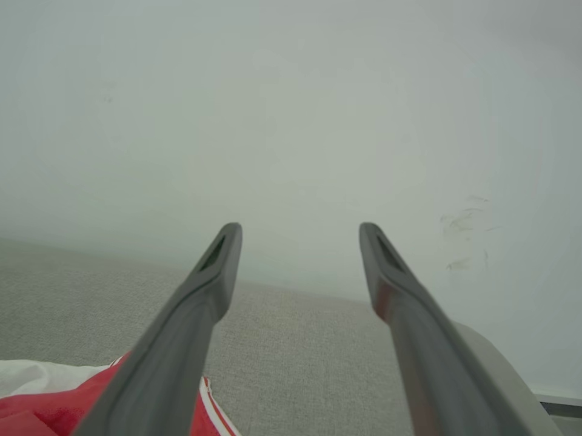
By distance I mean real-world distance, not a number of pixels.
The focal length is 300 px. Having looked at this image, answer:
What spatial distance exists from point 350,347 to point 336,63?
0.46m

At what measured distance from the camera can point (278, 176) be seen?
59.1cm

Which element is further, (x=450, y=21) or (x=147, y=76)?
(x=147, y=76)

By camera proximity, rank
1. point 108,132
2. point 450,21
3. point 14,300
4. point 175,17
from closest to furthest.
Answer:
point 14,300 → point 450,21 → point 175,17 → point 108,132

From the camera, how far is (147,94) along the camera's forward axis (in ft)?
1.87

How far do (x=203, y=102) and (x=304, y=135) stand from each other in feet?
0.67

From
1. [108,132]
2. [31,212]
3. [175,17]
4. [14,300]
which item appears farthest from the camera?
[31,212]

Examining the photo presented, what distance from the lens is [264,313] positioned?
40.2 cm

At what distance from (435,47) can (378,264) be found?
559 millimetres

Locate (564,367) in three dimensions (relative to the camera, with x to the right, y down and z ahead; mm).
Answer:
(656, 361, 662)

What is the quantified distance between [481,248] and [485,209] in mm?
84

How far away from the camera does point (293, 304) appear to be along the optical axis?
1.432ft

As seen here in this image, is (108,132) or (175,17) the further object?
(108,132)

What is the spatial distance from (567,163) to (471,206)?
0.619 feet

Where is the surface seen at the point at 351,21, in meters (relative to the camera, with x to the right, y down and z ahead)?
(0.105, -0.339, 0.496)

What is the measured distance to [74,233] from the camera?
68.0 cm

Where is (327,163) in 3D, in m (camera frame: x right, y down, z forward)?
(0.072, -0.106, 0.574)

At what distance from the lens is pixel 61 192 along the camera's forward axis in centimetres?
65.3

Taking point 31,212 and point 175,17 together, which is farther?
point 31,212

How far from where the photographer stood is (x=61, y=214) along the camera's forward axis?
0.67 meters

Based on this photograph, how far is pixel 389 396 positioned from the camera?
302 millimetres

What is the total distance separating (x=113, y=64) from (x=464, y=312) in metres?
0.89

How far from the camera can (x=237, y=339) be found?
13.62 inches
